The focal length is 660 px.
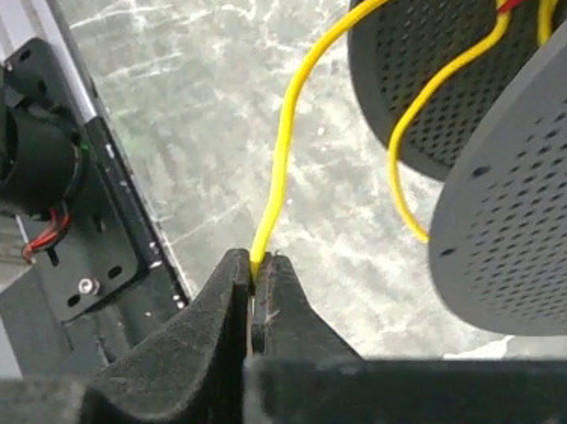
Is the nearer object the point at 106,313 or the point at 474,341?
the point at 474,341

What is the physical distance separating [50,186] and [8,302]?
0.314 feet

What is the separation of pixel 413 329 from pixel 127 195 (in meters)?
0.20

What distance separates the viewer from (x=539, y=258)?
0.16 meters

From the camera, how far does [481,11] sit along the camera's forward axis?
17.0 centimetres

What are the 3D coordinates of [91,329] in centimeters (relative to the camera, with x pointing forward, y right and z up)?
(41.7, -12.1, -7.4)

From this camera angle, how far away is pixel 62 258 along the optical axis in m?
0.43

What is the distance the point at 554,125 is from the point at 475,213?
2.6 centimetres

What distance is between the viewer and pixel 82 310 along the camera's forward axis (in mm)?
415

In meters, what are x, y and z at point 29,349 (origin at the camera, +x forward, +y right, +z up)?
(0.432, -0.166, -0.090)

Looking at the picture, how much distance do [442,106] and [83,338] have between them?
11.96 inches

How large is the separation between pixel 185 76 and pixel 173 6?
0.05 meters

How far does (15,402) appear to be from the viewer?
0.108 ft

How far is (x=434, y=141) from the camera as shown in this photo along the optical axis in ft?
0.67

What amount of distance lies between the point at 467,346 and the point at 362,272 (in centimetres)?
6.7

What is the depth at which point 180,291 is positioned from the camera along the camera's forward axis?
0.40m

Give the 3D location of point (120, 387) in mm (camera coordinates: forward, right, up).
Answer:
(73, -18, -19)

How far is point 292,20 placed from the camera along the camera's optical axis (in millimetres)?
400

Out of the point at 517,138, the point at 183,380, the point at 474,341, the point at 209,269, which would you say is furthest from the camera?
the point at 209,269

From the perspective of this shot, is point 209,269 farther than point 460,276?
Yes

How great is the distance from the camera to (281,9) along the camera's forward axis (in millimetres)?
404

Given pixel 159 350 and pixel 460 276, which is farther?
pixel 460 276

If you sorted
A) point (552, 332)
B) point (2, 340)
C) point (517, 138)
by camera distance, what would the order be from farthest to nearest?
point (2, 340), point (552, 332), point (517, 138)
